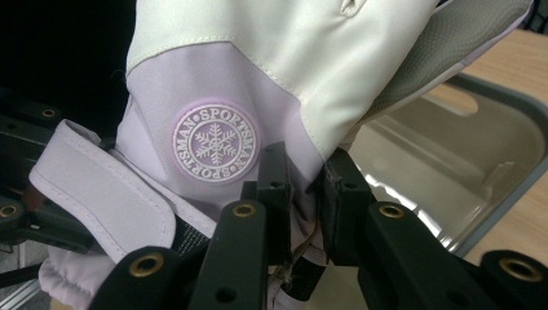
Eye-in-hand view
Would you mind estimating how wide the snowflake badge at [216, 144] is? 2.6 centimeters
